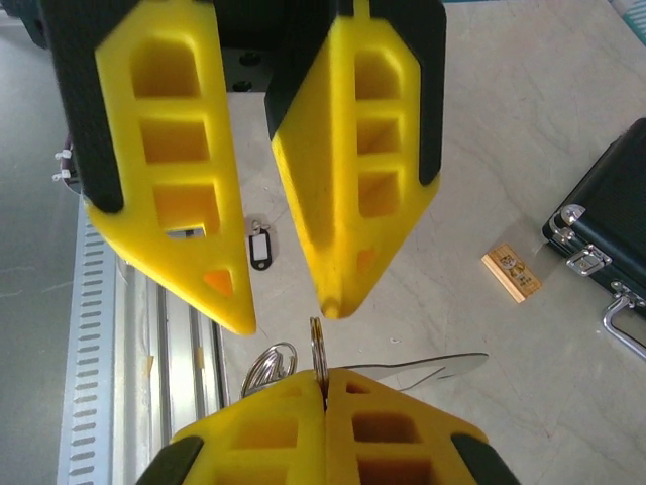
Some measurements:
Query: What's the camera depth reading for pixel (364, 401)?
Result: 7.4 centimetres
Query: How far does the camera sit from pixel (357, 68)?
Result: 8.5 centimetres
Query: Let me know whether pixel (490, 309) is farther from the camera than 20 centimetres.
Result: yes
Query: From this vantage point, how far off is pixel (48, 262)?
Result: 39.6 centimetres
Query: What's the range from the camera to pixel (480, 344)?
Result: 39.1 centimetres
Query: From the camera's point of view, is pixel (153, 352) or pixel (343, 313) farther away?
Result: pixel (153, 352)
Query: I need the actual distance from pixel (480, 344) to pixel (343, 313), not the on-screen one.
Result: 34.6 centimetres
